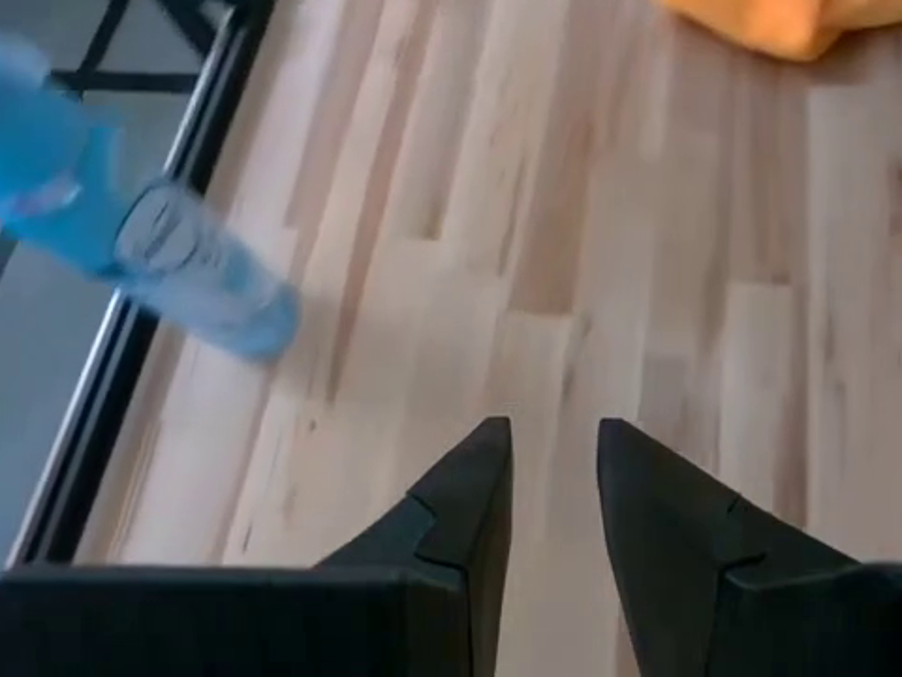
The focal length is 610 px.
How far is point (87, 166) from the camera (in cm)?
23.0
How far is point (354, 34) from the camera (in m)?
0.473
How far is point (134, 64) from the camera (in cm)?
178.6
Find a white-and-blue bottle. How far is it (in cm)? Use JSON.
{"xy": [19, 143], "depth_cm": 21.2}
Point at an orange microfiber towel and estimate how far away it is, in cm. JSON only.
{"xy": [795, 38], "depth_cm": 37.8}
